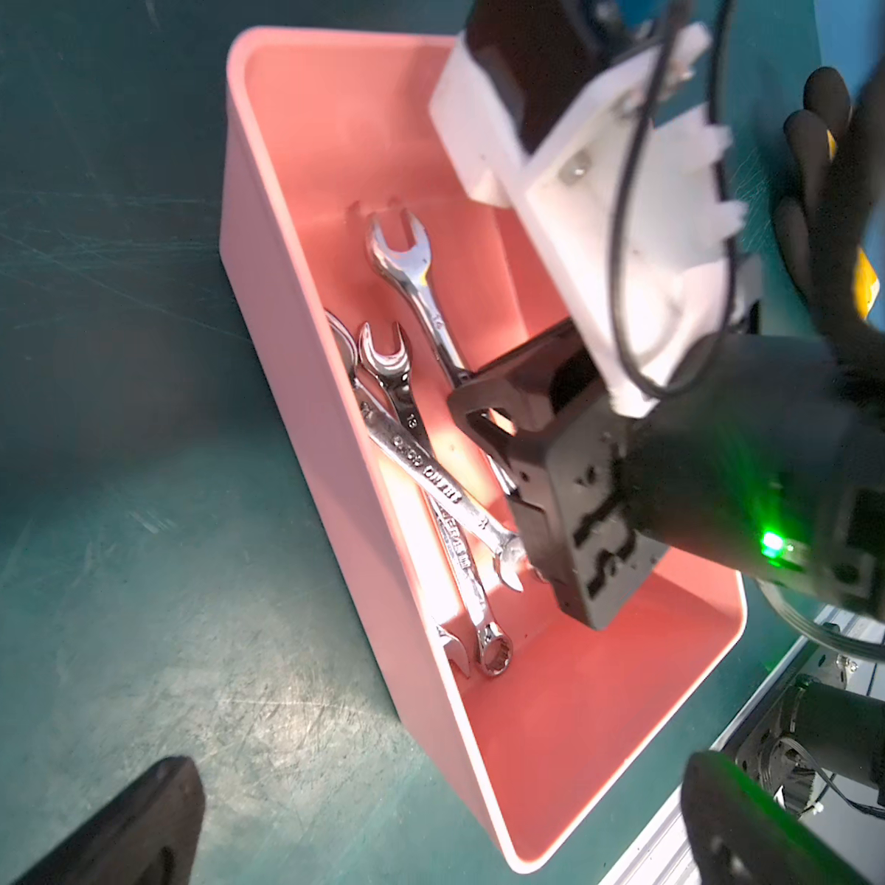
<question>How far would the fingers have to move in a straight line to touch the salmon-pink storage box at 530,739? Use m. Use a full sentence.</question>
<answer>The separation between the fingertips and the salmon-pink storage box at 530,739 measures 0.137 meters.</answer>
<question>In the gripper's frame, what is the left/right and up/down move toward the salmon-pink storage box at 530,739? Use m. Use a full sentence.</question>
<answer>In the gripper's own frame, pointing the fingers straight at the salmon-pink storage box at 530,739 calls for a shift of 0.035 meters right and 0.109 meters down.</answer>
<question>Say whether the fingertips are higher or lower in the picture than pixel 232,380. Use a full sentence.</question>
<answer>In the picture, the fingertips appear lower than pixel 232,380.</answer>
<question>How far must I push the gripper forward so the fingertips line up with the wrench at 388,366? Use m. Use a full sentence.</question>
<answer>The axial distance from the jaws to the wrench at 388,366 is 0.143 meters.</answer>
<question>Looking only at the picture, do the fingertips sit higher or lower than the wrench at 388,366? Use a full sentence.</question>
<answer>The fingertips are lower in the picture.</answer>
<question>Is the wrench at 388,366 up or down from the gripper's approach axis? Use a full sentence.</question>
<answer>In the gripper's frame, pointing straight at the wrench at 388,366 requires the gripper to move up.</answer>
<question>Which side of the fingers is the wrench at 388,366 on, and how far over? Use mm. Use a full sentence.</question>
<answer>Seen from the wrist camera, the wrench at 388,366 is offset from the fingertips by 26 millimeters left.</answer>
